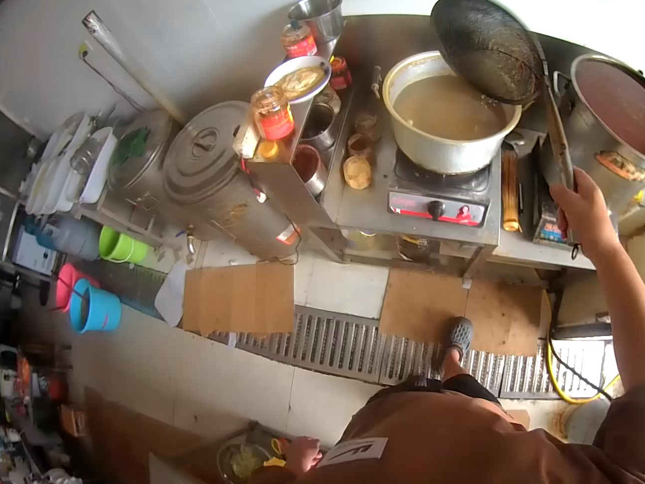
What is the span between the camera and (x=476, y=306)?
1237mm

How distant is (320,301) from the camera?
1.482m

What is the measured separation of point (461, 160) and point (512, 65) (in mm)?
268

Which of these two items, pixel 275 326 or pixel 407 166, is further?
pixel 275 326

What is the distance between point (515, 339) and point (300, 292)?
105.9cm

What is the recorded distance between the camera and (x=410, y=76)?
2.358ft

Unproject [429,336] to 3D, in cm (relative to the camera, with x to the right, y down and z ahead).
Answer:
(47.3, 43.1, 128.5)

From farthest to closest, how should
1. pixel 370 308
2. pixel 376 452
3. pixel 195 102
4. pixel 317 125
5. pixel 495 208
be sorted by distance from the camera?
pixel 370 308
pixel 195 102
pixel 317 125
pixel 495 208
pixel 376 452

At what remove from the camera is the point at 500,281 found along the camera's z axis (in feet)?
3.931

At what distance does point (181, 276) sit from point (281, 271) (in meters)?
0.717

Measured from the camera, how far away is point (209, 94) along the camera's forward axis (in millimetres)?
1119

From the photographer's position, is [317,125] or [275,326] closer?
[317,125]

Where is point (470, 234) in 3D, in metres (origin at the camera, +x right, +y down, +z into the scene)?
(0.430, -0.025, 0.821)

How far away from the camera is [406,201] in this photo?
0.820m

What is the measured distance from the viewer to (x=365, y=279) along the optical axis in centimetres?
144.2

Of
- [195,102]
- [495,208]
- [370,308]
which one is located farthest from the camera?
[370,308]

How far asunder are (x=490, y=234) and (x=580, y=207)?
0.528 metres

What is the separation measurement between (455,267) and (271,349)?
3.220 feet

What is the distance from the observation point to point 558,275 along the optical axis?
3.568 ft

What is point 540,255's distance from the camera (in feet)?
2.637

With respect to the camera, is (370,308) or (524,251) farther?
(370,308)

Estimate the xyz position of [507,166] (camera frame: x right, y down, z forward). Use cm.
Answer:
(61.2, -26.5, 87.7)

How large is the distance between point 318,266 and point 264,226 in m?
0.446
